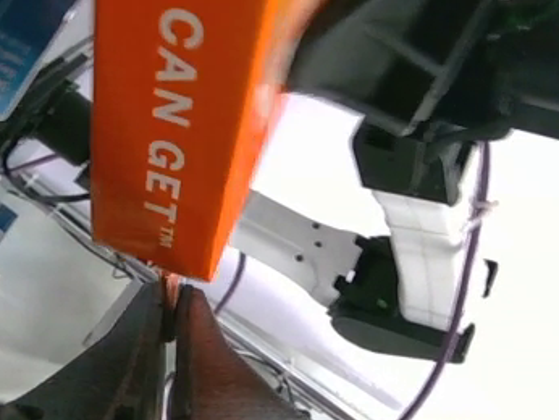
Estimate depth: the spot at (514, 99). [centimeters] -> 31.1 centimeters.
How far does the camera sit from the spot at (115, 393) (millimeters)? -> 80 millimeters.
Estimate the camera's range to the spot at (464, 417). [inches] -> 43.8 inches.
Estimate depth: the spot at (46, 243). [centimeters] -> 112.5 centimeters.
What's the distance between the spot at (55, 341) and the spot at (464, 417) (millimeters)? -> 780 millimeters.
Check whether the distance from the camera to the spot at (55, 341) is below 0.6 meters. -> No.
